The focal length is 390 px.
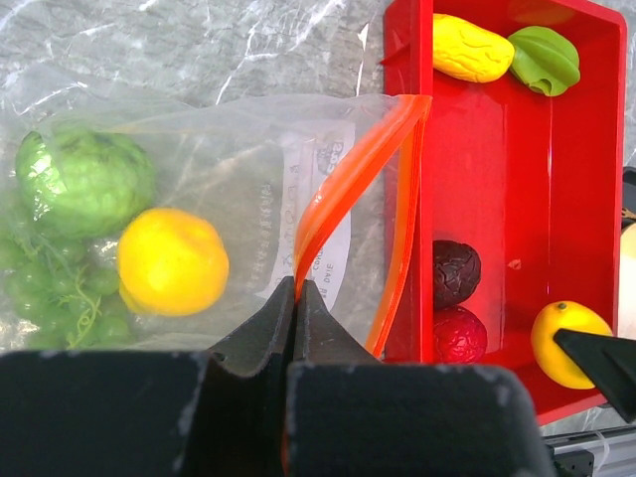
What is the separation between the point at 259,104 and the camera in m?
0.330

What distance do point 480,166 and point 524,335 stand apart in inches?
8.65

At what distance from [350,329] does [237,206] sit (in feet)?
0.528

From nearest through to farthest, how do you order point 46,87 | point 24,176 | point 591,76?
point 24,176, point 46,87, point 591,76

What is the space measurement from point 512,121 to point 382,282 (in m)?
0.256

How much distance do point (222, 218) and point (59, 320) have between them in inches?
5.27

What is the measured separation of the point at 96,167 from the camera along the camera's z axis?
225 millimetres

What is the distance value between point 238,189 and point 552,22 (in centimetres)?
38.0

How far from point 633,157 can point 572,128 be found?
0.211m

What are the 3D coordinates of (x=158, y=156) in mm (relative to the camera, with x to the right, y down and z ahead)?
(-121, -65, 298)

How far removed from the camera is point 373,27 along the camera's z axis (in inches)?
14.80

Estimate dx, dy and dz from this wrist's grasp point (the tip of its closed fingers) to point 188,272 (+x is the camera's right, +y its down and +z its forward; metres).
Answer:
(-0.071, 0.001, 0.084)

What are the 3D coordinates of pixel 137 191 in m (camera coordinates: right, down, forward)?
(-0.112, -0.031, 0.242)

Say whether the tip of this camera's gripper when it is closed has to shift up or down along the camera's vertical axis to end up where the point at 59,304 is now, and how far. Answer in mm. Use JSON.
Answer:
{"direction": "down", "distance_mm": 24}

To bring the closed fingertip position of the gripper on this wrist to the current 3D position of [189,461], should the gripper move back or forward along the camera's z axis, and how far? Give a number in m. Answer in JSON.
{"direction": "back", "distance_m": 0.115}

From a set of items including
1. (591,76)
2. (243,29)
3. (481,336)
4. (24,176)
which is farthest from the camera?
(591,76)

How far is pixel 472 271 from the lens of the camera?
14.08 inches

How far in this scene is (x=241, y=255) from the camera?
32.8cm

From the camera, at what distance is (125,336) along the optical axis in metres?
0.275

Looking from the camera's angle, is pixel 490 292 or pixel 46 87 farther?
pixel 490 292

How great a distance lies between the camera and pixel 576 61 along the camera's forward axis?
427 mm

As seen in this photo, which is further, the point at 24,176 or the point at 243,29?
the point at 243,29

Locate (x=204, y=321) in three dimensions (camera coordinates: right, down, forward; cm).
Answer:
(-9.0, 6.5, 31.3)

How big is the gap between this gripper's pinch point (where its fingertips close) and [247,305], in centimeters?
19.5

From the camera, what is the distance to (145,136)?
29.3 centimetres

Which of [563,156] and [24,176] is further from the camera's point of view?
[563,156]

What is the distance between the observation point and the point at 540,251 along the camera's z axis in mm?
487
